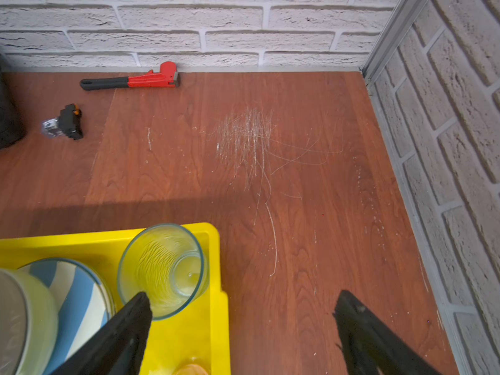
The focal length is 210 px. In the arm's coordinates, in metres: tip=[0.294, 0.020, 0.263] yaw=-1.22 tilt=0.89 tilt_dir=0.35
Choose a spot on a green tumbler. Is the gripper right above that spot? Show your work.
Green tumbler: at (162, 269)
Where the gripper would land: (240, 290)
Offset right in the image ≈ -0.110 m
Offset up in the image ≈ 0.025 m
Image right, in the arm's axes = (cos(yaw), sin(yaw)) = (cos(-1.22), sin(-1.22)) = (0.344, -0.939)
Image up, in the arm's axes = (-sin(yaw), cos(yaw)) = (0.939, 0.344)
Move = offset right × image right + offset up × image up = -0.110 × (0.344, -0.939) + 0.025 × (0.939, 0.344) = (-0.014, 0.112) m
New position = tip + move = (0.294, 0.020) + (-0.014, 0.112) = (0.280, 0.132) m
Distance to move = √((-0.014)² + 0.112²) = 0.113 m
Lined up (within 0.02 m)? 0.113 ≥ 0.02, so no
